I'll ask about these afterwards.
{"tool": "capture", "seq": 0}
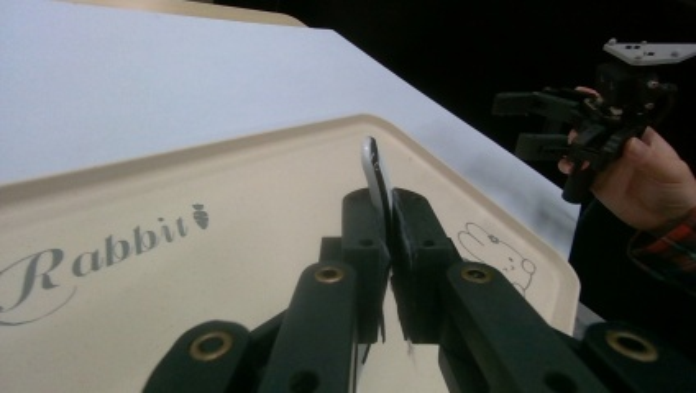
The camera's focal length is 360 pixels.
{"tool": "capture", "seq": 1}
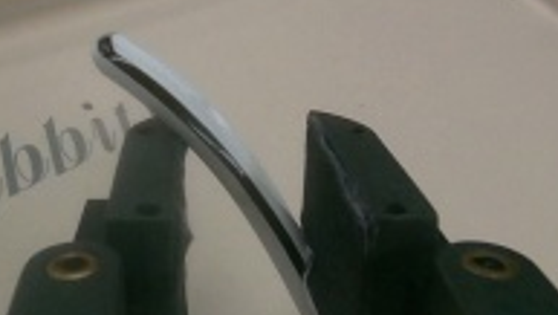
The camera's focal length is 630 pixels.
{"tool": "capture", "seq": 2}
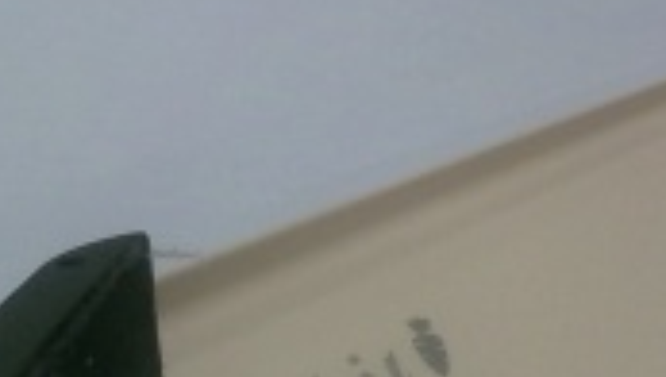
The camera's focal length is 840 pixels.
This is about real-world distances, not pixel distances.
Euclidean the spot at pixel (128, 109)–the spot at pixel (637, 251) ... 17.3 cm
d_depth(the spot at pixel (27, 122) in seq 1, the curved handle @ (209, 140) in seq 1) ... 6.5 cm
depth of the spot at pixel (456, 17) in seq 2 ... 38.6 cm
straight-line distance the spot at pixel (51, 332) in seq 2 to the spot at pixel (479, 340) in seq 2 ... 16.1 cm
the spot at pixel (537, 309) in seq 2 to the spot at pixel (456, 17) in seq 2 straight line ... 18.9 cm
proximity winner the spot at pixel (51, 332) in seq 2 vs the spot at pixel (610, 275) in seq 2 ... the spot at pixel (51, 332) in seq 2
